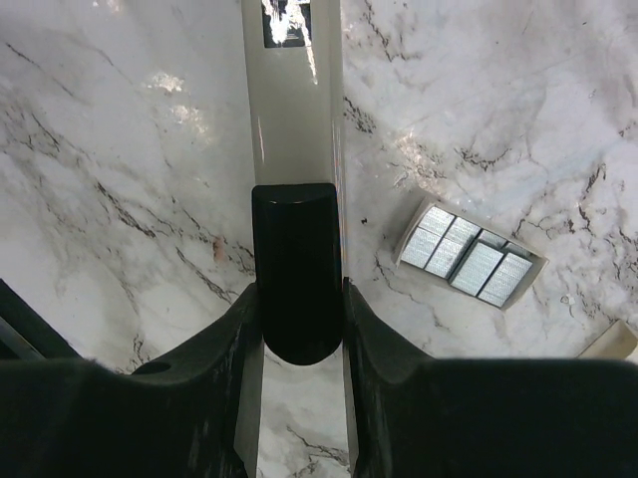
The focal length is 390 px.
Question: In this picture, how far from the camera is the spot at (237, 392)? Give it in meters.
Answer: 0.080

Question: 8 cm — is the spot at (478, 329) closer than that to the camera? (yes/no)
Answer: no

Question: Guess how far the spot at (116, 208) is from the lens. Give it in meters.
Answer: 0.162

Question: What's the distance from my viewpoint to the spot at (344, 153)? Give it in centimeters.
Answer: 15.3

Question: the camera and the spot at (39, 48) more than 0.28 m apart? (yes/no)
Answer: no

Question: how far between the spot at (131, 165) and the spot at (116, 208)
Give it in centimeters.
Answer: 2.0

